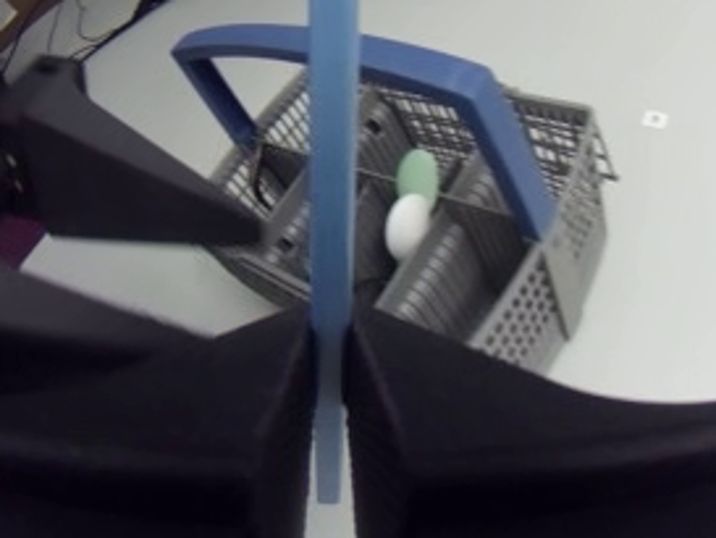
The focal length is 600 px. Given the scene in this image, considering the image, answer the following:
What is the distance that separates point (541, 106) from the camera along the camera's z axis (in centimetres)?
29.8

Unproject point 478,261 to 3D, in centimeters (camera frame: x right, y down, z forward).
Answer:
(6.6, -0.3, 32.6)

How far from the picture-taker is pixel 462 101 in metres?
0.20

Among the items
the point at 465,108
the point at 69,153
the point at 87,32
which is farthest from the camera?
the point at 87,32

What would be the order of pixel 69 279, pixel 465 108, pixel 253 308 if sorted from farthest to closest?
pixel 69 279 → pixel 253 308 → pixel 465 108

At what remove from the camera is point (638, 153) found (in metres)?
0.39

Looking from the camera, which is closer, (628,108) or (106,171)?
(106,171)

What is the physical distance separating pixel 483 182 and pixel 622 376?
0.466ft

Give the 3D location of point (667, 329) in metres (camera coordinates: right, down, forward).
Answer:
(0.183, 0.043, 0.323)

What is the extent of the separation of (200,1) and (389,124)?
0.64 meters

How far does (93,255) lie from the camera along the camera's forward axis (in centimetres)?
61.0

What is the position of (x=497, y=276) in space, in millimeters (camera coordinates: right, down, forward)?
(77, 6, 326)

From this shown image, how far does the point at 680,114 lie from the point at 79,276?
1.943 ft

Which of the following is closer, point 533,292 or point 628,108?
point 533,292

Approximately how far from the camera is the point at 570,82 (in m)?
0.45

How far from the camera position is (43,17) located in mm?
1315

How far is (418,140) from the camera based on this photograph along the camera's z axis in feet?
1.26

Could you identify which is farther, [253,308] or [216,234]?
[253,308]

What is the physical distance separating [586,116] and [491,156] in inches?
3.63

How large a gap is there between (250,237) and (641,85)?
0.38 m

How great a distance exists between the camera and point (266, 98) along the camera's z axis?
0.62 metres

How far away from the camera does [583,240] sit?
12.21 inches

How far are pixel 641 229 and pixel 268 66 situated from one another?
0.46 metres
